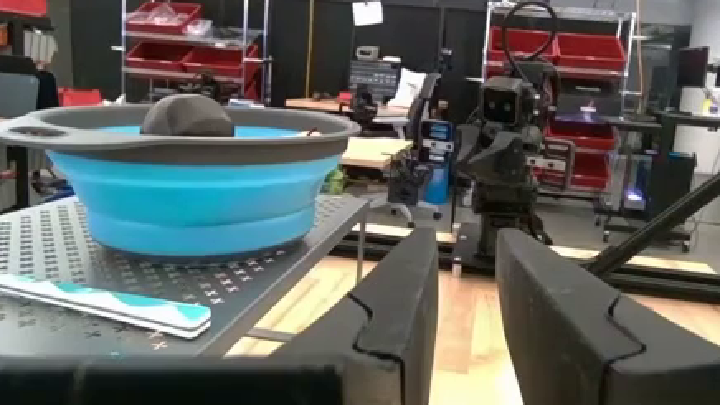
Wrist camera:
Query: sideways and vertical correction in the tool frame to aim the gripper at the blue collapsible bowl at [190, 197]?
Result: Aligning the claw with the blue collapsible bowl at [190, 197] in the gripper frame takes 13 centimetres to the left and 6 centimetres down.
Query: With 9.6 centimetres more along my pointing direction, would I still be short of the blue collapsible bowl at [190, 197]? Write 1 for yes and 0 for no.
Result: 1
